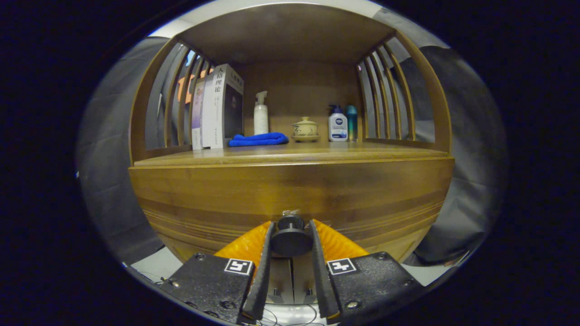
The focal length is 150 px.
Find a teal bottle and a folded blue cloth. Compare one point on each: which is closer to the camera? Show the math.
Teal bottle: at (352, 121), depth ≈ 44.8 cm
Folded blue cloth: at (258, 139), depth ≈ 33.4 cm
Depths: 33.4 < 44.8
Closer: folded blue cloth
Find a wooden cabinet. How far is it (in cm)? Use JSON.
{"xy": [290, 189], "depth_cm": 13.9}
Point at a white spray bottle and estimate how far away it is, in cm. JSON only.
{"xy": [260, 115], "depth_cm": 41.0}
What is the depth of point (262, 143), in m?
0.326
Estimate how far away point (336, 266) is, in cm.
6.2
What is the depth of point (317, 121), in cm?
46.6
